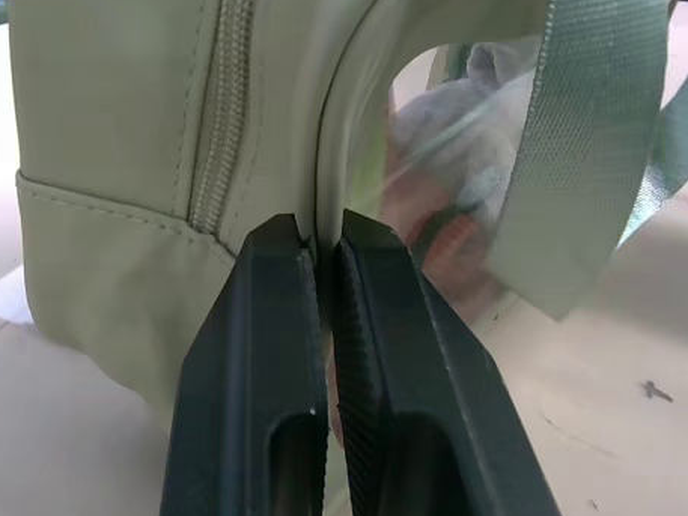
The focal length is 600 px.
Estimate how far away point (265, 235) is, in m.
0.09
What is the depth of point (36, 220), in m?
0.15
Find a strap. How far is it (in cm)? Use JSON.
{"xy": [578, 112], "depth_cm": 8.3}
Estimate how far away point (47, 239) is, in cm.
15.3
